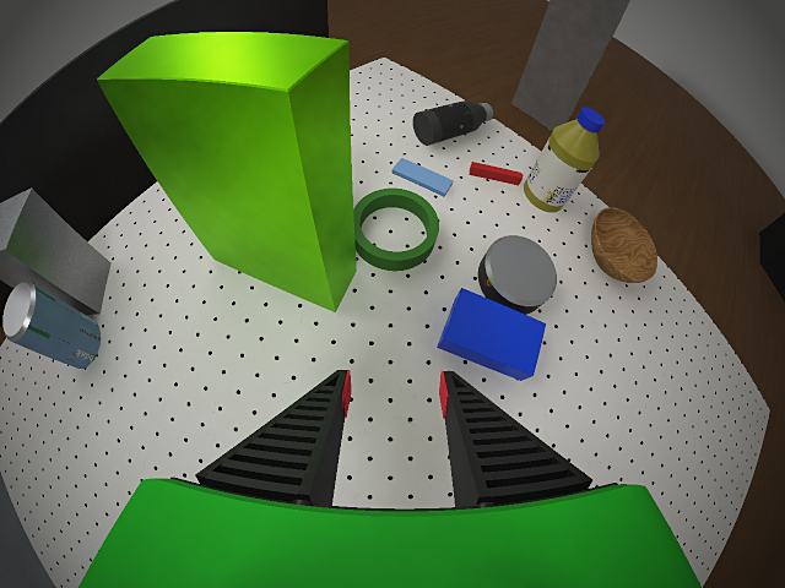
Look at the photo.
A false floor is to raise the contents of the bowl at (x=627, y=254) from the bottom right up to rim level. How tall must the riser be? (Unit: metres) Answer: 0.042 m
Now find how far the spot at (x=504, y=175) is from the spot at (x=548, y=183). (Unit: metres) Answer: 0.065 m
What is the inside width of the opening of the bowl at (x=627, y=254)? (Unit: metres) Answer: 0.105 m
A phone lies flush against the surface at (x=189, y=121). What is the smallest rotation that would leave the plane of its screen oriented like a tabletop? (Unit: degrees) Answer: 90 degrees
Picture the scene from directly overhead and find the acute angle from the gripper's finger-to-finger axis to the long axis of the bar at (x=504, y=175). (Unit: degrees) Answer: 7 degrees
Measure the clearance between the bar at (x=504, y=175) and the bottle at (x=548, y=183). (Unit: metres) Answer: 0.007 m
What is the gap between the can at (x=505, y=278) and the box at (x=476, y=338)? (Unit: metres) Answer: 0.006 m
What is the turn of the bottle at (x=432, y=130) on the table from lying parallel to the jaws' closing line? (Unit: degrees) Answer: 32 degrees
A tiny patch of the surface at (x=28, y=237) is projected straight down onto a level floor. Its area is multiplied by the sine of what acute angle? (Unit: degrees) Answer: 0 degrees
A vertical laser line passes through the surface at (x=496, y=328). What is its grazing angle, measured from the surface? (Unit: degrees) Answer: 90 degrees
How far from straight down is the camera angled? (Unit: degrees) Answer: 23 degrees
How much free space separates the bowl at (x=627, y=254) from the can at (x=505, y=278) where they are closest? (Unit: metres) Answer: 0.069 m
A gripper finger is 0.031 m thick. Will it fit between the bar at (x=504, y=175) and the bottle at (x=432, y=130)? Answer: Yes
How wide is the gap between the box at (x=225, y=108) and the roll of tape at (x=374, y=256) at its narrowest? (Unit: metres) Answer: 0.015 m
